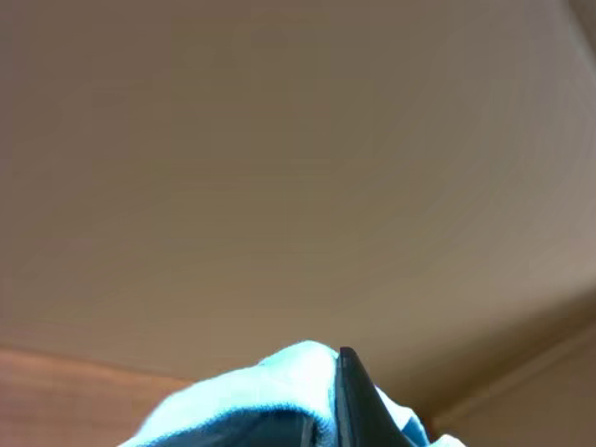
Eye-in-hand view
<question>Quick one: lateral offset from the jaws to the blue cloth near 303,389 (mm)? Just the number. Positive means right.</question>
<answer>-4</answer>
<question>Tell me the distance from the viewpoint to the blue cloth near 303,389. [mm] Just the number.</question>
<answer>72</answer>
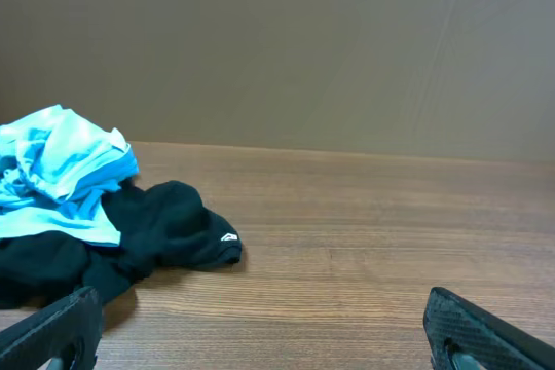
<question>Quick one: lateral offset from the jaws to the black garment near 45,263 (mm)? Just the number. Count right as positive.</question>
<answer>-183</answer>
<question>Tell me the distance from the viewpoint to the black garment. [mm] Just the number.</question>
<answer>274</answer>
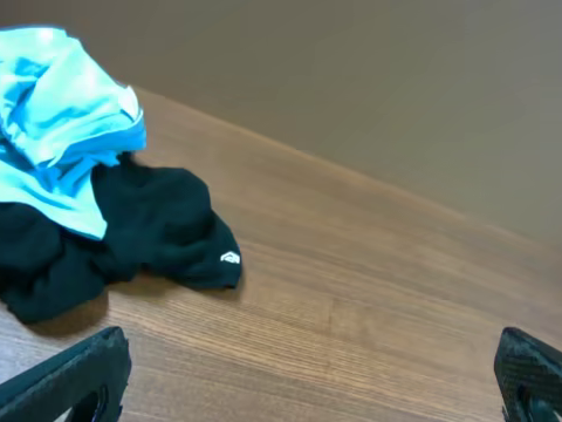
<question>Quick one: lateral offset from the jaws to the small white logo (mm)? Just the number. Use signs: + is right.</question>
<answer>-81</answer>
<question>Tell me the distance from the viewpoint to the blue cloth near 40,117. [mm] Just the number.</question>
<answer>308</answer>
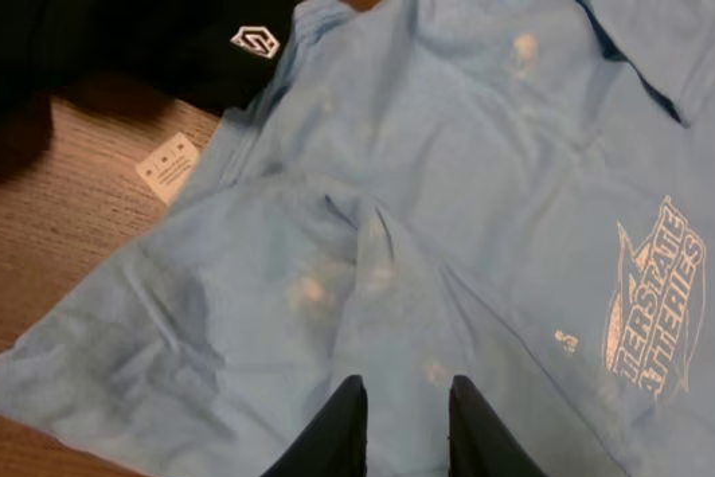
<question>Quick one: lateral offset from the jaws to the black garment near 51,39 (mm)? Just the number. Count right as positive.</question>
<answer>-129</answer>
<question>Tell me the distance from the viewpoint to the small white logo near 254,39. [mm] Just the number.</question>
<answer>190</answer>
